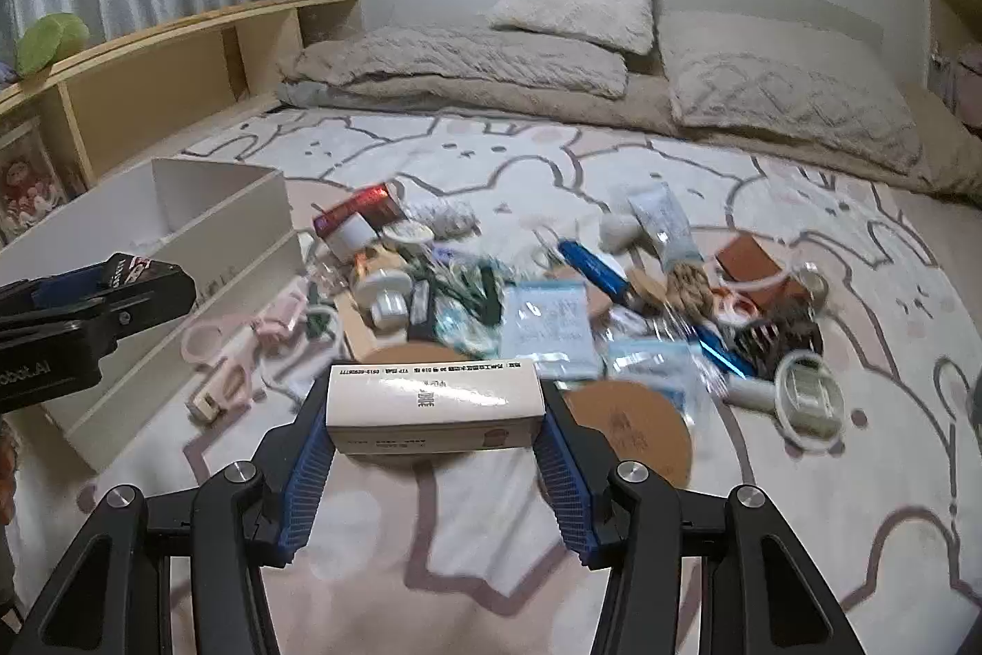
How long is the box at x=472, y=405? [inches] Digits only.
2.1
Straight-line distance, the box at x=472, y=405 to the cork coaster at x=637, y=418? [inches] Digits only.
7.1
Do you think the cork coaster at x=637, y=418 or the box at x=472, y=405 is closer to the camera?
box
